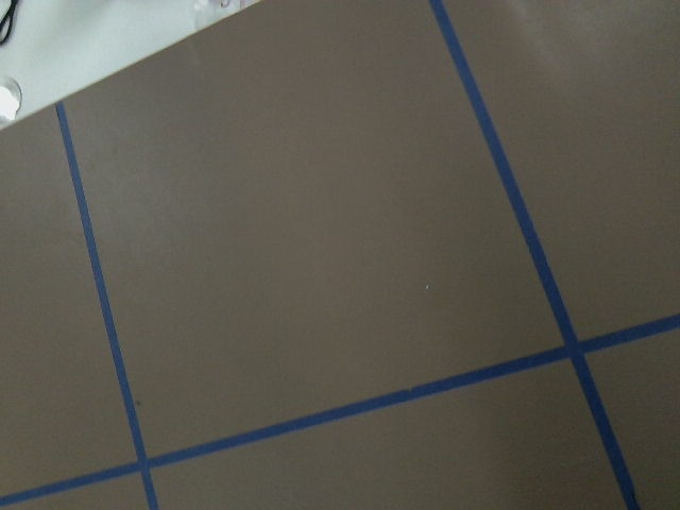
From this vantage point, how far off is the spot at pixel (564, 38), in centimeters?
40.4
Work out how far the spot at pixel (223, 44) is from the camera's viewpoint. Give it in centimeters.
48.4
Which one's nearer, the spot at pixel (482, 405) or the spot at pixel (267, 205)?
spot at pixel (482, 405)
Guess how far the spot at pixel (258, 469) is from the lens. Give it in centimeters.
44.3
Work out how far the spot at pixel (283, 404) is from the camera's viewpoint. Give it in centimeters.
44.2
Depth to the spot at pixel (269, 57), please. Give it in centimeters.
47.1
